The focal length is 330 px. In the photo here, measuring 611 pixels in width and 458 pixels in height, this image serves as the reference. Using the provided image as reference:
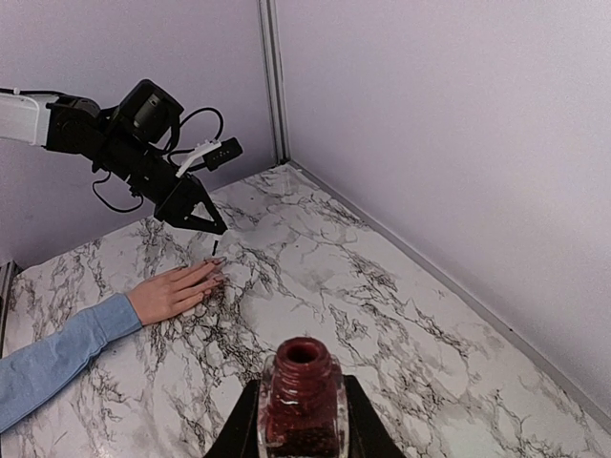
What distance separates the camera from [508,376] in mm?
326

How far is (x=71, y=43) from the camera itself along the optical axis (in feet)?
1.503

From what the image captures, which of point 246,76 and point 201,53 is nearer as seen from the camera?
point 201,53

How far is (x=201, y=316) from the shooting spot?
1.472 feet

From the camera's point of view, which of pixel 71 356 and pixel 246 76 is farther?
pixel 246 76

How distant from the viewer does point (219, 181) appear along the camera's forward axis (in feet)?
2.601

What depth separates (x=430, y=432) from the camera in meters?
0.293

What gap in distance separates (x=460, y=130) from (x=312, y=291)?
0.303m

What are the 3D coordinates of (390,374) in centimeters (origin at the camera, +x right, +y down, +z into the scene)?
(11.3, 17.8, 35.8)

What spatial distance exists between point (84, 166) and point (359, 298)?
0.603 metres

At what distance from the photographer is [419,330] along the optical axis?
0.402 m

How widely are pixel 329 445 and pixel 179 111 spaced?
402 millimetres

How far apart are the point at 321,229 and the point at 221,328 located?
0.817 ft

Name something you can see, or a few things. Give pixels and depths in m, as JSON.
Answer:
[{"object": "nails", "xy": [216, 260], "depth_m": 0.502}]

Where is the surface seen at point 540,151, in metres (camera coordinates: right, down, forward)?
(0.265, -0.082, 0.285)

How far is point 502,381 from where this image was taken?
323mm

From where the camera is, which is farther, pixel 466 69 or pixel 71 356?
pixel 71 356

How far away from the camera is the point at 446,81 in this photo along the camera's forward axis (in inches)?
14.25
